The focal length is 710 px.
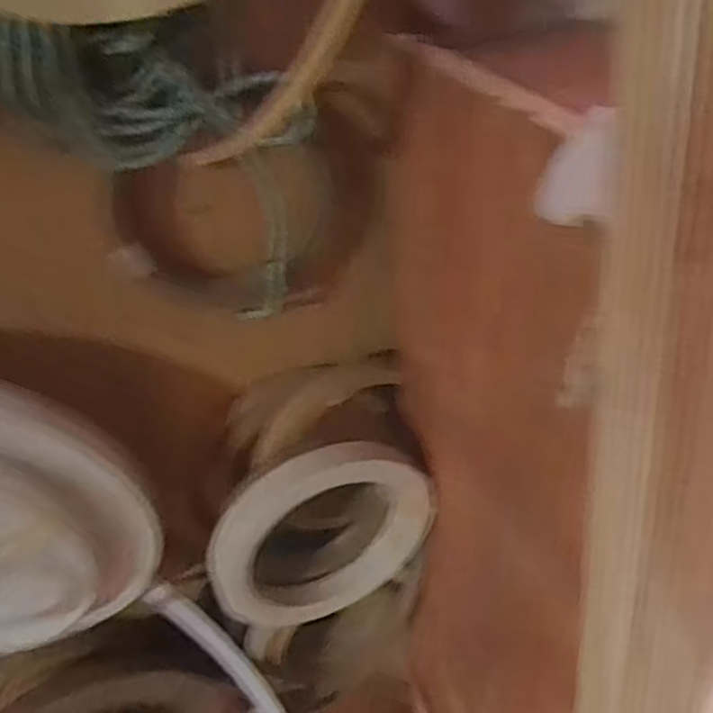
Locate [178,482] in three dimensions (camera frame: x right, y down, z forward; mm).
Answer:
(-172, 121, 683)

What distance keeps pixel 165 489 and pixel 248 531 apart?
0.17 metres

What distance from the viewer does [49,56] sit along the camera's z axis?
0.34 m

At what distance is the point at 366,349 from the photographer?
590 millimetres

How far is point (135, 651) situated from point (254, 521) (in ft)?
1.10

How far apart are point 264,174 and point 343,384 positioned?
0.663ft

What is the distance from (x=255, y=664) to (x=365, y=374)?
1.126 feet

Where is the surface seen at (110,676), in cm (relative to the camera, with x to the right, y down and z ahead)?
(-25.1, 32.6, 72.0)

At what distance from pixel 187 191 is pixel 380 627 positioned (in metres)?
0.52

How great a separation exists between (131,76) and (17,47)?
0.193 feet

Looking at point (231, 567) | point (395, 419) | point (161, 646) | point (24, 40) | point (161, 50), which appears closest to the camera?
point (24, 40)

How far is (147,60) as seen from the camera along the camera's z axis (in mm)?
375

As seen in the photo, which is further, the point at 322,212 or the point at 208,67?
the point at 322,212

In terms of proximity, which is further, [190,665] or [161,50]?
[190,665]

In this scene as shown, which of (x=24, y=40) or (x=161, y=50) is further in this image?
(x=161, y=50)

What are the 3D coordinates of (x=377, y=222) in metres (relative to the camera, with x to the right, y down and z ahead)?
(0.016, -0.103, 0.545)

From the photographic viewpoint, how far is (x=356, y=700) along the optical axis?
1104mm

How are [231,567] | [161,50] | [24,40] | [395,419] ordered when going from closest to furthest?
[24,40], [161,50], [231,567], [395,419]

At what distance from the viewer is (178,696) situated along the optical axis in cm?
75.8

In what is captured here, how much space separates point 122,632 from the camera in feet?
2.42

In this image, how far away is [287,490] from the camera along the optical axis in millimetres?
526

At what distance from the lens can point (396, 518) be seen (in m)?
0.64

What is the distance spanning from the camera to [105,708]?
2.297 feet
